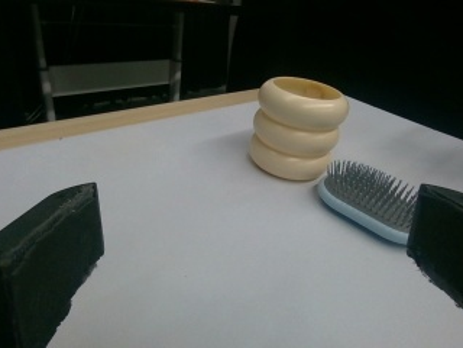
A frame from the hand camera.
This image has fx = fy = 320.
**Question:** Estimate how far from the lens the holder is.
**Answer:** 332 mm

**Question:** i wonder if the holder is wider than 200 mm
Write 1 for yes and 0 for no.
**Answer:** 0

